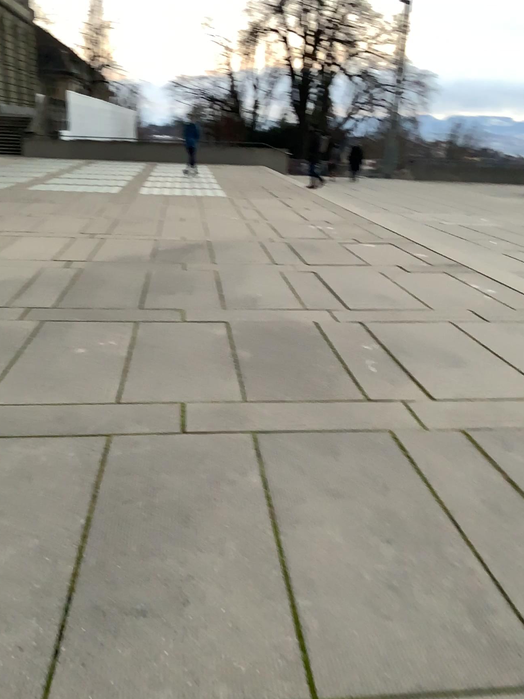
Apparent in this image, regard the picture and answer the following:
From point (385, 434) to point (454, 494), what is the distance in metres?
0.63

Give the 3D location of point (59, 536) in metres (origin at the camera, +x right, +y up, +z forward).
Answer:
(-0.77, -0.72, 2.43)

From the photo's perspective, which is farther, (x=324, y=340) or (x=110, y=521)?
(x=324, y=340)

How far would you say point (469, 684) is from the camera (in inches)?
73.0

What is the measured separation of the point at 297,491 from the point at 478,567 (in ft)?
2.64

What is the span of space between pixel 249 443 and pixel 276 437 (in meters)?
0.16

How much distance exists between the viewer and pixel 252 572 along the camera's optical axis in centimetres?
228

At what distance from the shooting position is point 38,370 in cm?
406

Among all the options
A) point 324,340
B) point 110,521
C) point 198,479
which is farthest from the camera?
point 324,340

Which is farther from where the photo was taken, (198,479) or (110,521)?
(198,479)

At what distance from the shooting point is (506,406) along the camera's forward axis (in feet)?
12.5

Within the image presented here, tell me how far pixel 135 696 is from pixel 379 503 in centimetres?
135

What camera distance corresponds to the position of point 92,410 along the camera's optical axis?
11.6 ft

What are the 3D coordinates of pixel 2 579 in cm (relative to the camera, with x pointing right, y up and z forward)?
(-90, -79, 220)

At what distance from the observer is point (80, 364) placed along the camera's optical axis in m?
4.18

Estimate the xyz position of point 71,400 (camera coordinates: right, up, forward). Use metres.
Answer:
(-1.09, -0.29, 3.64)

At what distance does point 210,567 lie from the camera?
7.55ft

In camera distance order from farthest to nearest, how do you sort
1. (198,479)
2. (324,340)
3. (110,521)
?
(324,340) → (198,479) → (110,521)

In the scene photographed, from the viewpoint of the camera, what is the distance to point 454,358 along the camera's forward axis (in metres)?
4.57

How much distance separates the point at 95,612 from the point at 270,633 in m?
0.57

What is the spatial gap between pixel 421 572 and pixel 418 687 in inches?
21.2

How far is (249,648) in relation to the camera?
6.39 feet
